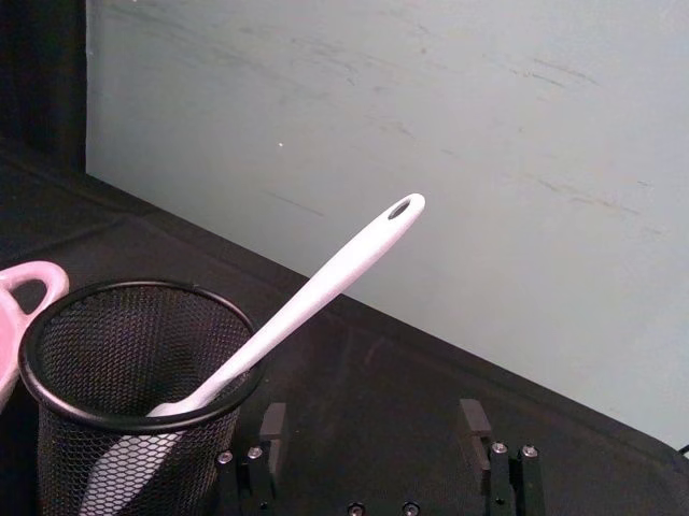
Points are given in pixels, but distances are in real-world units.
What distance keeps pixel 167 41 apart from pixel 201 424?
0.757 m

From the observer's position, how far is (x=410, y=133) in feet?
2.132

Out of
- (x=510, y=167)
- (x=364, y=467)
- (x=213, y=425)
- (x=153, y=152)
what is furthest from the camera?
(x=153, y=152)

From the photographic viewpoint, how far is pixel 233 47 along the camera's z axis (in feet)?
2.255

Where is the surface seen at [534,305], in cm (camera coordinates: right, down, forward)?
(31.1, 7.7, 69.0)

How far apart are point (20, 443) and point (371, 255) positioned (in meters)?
0.217

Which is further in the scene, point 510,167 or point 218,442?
point 510,167

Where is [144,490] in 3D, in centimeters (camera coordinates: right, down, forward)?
(-7.4, 8.6, 15.6)

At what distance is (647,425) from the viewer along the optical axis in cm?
71.2

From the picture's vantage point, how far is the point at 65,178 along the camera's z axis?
472 mm

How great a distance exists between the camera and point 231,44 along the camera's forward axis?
0.686 m

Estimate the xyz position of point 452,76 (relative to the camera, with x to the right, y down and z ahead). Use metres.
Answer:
(0.155, -0.261, 0.604)

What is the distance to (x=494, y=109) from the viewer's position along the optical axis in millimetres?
601

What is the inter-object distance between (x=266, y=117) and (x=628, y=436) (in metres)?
0.648

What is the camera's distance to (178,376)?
23.3 centimetres

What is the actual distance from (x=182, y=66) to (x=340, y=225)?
1.271 ft

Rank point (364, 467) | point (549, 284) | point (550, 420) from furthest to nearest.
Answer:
point (549, 284), point (550, 420), point (364, 467)

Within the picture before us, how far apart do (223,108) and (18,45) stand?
34.8 cm

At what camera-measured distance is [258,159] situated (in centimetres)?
74.5

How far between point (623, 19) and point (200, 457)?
2.144 ft

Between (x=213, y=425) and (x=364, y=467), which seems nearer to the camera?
(x=213, y=425)

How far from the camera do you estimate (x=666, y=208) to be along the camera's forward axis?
578mm

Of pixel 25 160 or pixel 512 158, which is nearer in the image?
pixel 25 160
